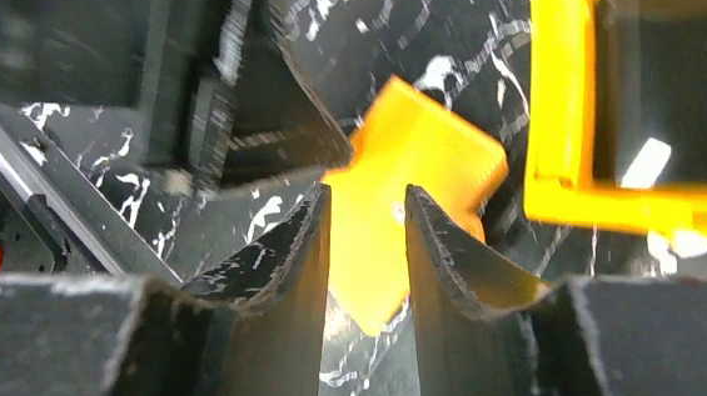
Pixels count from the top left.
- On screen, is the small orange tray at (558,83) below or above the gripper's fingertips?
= above
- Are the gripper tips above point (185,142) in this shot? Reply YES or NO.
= NO
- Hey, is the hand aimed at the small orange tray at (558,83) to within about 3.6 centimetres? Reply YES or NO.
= NO
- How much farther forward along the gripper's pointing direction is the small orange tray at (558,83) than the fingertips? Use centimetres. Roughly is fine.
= 6
